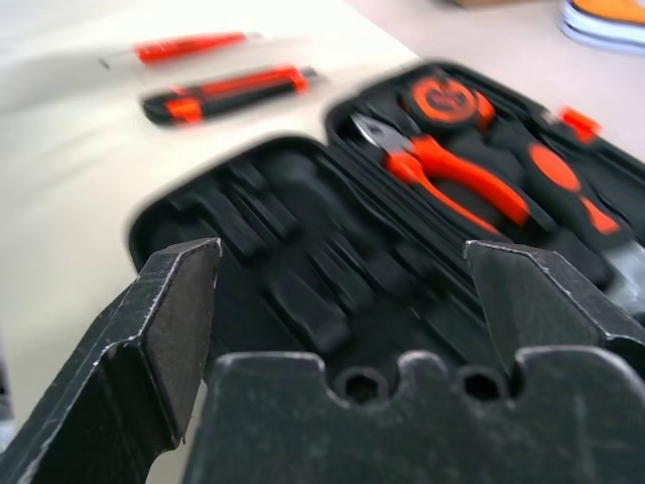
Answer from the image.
Range to the spot at pixel column 325, row 208? Answer in a sentence.
The camera's distance to the spot at pixel column 325, row 208 comes out to 24.8 centimeters.
Does the spot at pixel column 475, row 105 lie beyond 20 centimeters of the camera? Reply YES or NO.
YES
Tell me the distance between the camera and the spot at pixel column 495, row 15. Answer in a sentence.
The distance between the lens and the spot at pixel column 495, row 15 is 39.1 centimeters.
What's the z-distance of the spot at pixel column 157, row 336 from the camera? Answer in a sentence.
The estimated depth of the spot at pixel column 157, row 336 from the camera is 6.2 centimeters.
How far back from the lens is the spot at pixel column 494, row 284? Answer in a sentence.
From the viewpoint of this photo, the spot at pixel column 494, row 284 is 8.8 centimeters away.
What is the depth value of the spot at pixel column 366, row 242? Answer in a sentence.
The spot at pixel column 366, row 242 has a depth from the camera of 23.0 centimeters.
